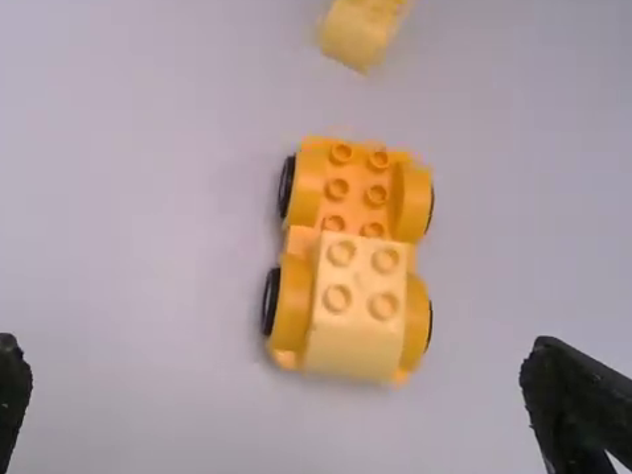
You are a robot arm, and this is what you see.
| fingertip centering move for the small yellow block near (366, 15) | 4.6cm right and 3.4cm up |
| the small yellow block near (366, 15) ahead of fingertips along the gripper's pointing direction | 18.9cm |
